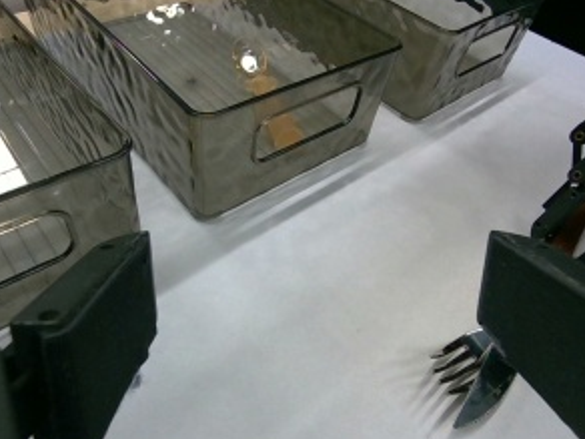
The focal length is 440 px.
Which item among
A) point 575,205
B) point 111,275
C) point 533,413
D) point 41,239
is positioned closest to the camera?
point 111,275

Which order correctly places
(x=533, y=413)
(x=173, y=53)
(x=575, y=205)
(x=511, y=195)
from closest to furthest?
(x=533, y=413) < (x=575, y=205) < (x=511, y=195) < (x=173, y=53)

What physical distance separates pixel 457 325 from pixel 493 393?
40mm

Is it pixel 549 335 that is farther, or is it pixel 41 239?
pixel 41 239

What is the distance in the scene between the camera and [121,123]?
0.932 feet

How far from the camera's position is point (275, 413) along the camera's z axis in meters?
0.189

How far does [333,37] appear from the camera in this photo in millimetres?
311

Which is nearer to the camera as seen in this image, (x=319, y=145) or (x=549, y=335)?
(x=549, y=335)

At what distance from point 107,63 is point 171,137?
0.074 meters

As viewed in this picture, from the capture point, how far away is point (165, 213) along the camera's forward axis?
0.841 ft

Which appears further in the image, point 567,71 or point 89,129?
point 567,71

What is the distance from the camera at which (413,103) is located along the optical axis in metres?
0.344

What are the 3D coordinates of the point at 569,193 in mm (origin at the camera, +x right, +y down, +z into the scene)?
(161, -15, 255)

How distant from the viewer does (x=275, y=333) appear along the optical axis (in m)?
0.215

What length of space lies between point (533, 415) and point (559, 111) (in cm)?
30.1

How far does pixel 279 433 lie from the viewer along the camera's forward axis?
184 mm

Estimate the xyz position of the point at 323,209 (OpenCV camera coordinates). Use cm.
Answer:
(1.9, -0.6, 27.6)

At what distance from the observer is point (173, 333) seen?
8.17 inches

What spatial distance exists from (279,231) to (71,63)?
204 millimetres

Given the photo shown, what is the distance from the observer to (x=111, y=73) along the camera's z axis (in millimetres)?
259

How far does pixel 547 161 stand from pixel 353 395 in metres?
0.258

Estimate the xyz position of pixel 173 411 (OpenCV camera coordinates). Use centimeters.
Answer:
(-5.1, 8.3, 18.4)
